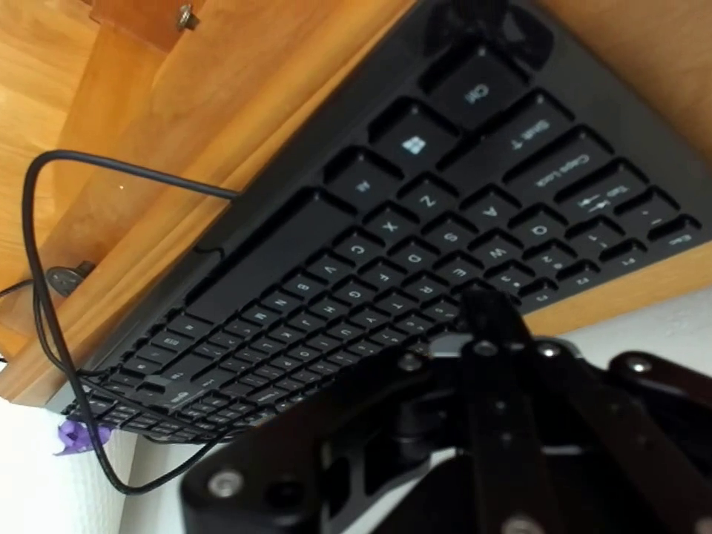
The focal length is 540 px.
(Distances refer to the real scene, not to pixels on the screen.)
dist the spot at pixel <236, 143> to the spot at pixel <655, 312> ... 0.260 m
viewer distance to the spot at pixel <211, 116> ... 0.238 m
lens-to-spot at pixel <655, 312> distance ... 0.315 m
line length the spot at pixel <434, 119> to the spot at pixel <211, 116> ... 0.127 m
